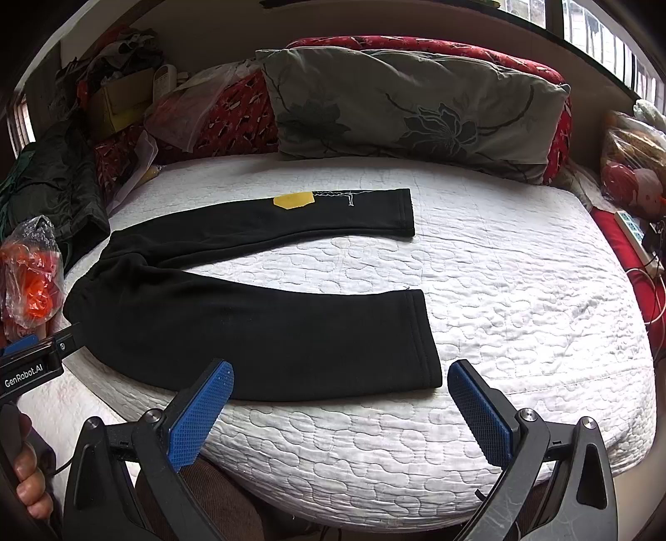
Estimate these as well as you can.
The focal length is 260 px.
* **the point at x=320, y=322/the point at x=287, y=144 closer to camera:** The point at x=320, y=322.
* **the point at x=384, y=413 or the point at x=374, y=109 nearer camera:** The point at x=384, y=413.
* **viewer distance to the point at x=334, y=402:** 0.202 metres.
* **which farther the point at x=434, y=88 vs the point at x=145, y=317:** The point at x=434, y=88.
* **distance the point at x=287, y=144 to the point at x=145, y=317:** 0.447 metres.
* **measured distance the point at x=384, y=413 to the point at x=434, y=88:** 0.515 metres.
